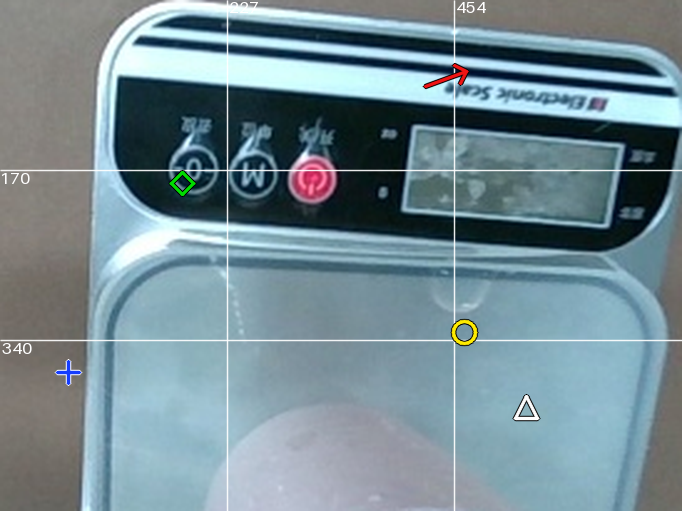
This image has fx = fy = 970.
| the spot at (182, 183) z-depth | 23.5 cm |
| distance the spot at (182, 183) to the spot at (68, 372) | 6.7 cm |
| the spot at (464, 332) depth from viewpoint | 24.2 cm |
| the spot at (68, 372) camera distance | 26.1 cm |
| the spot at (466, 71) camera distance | 24.1 cm |
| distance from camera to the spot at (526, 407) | 24.9 cm |
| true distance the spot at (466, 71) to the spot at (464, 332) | 6.3 cm |
